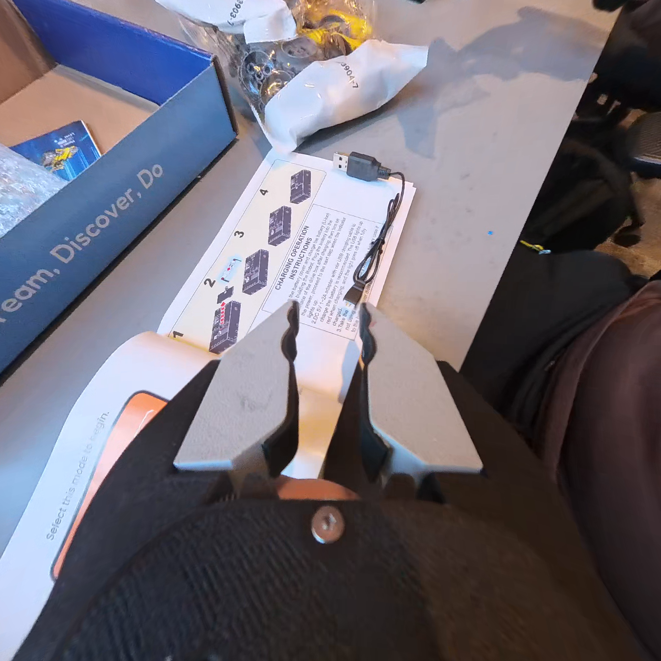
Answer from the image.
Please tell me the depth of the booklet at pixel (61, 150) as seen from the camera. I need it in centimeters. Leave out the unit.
24.0
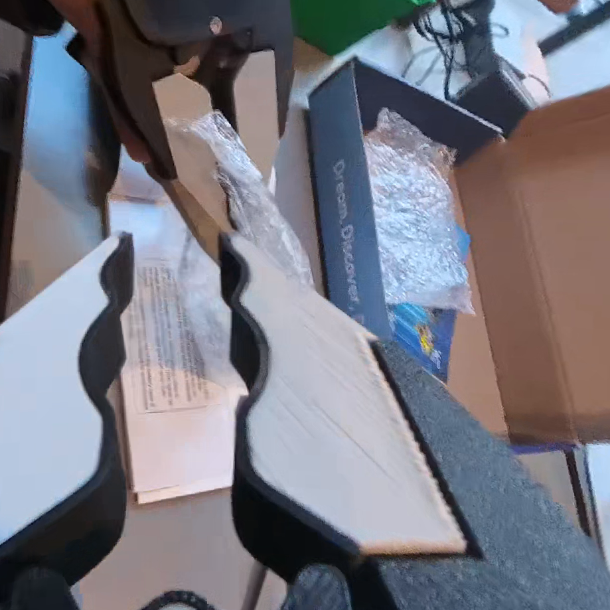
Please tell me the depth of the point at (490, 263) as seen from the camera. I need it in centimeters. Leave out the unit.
60.6
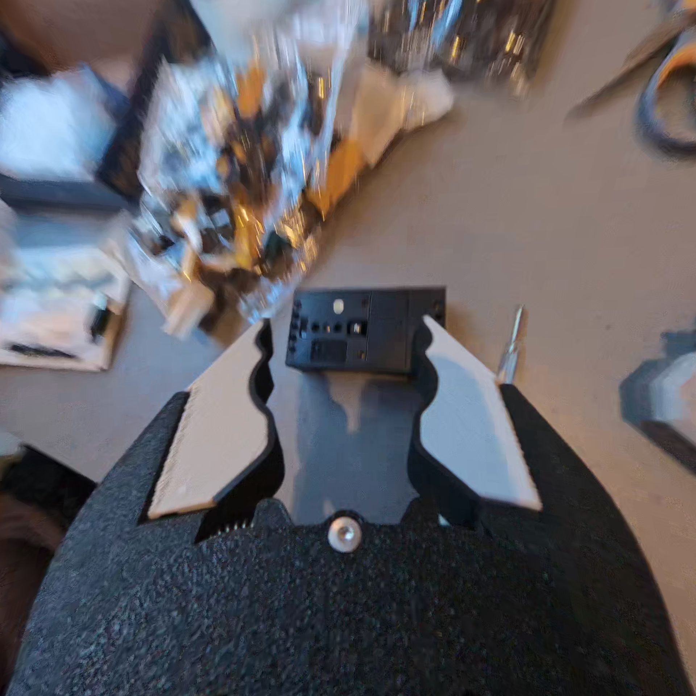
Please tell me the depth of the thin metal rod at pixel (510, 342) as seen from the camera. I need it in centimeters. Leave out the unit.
18.8
